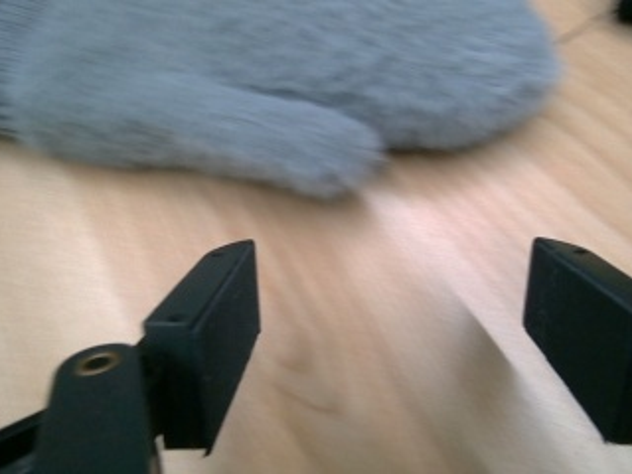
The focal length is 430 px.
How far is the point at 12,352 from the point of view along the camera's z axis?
0.400ft

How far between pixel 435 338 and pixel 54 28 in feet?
0.48

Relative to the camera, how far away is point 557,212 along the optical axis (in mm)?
128

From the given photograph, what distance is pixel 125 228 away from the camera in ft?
0.45

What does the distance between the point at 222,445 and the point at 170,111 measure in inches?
3.52

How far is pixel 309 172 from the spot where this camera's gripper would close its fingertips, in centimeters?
3.3

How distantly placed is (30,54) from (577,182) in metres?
0.18

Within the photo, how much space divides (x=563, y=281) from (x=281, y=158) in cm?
7.7

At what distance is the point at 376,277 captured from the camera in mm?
123

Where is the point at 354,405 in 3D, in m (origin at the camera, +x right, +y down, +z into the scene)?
(0.010, 0.043, 0.108)

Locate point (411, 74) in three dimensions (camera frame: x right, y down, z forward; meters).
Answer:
(0.029, -0.049, 0.126)

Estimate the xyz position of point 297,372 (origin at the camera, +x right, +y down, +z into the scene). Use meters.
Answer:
(-0.005, 0.035, 0.113)

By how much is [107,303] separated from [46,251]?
0.03 m

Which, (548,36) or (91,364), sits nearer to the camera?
(91,364)

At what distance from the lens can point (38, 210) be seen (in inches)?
5.61

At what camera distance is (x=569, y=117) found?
0.476 feet

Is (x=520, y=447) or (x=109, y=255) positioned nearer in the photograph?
(x=520, y=447)

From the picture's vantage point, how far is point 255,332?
0.332ft

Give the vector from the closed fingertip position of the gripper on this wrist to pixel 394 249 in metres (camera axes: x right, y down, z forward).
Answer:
(0.004, -0.003, 0.016)

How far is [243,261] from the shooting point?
0.09m

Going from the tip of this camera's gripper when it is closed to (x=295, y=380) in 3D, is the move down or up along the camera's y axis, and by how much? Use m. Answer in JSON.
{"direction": "down", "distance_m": 0.031}

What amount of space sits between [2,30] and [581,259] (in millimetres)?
178

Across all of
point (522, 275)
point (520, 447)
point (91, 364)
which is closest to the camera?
point (91, 364)

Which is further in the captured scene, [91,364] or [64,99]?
[64,99]

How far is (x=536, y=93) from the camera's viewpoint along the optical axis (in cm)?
12.7

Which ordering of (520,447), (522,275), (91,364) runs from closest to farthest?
(91,364) < (520,447) < (522,275)

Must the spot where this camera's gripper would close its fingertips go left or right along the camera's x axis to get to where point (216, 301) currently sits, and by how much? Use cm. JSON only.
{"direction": "left", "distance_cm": 3.5}
